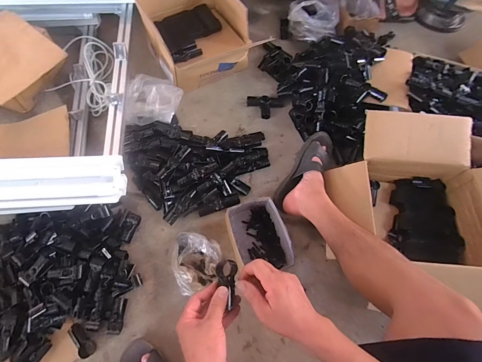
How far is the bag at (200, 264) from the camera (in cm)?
75.5
